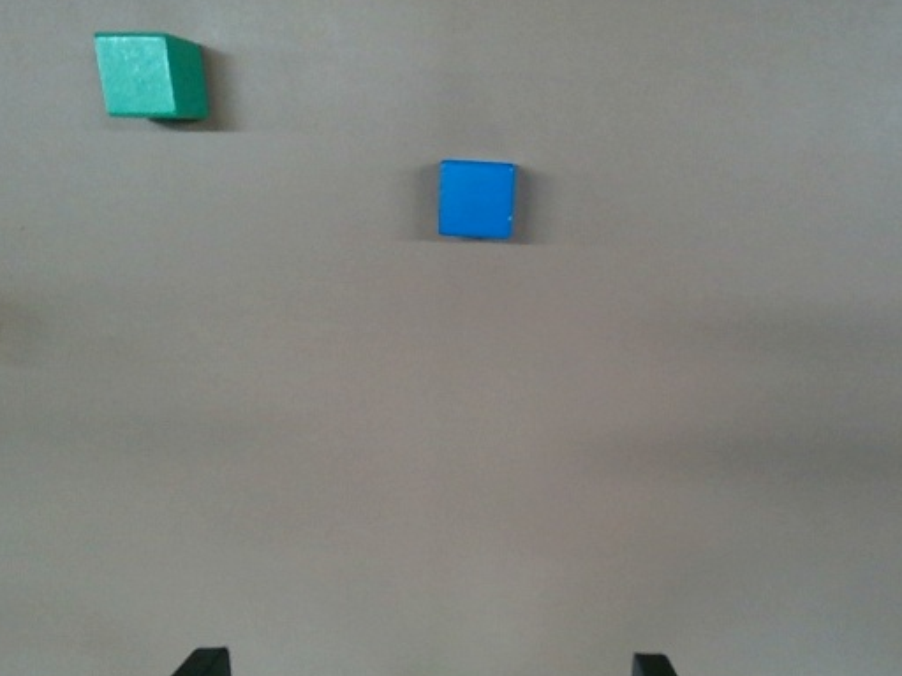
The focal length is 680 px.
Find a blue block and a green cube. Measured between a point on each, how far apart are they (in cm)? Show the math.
Blue block: pixel (476, 189), depth ≈ 46.4 cm
Green cube: pixel (152, 74), depth ≈ 44.5 cm
Difference in the image plane ≈ 22.5 cm
Depth difference = 46.4 - 44.5 = 1.9 cm
Total distance = √(difference in the image plane² + depth difference²) = √(22.5² + 1.9²) = 22.6 cm
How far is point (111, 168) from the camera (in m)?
0.52
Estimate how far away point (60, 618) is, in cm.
67.9
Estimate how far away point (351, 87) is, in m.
0.49
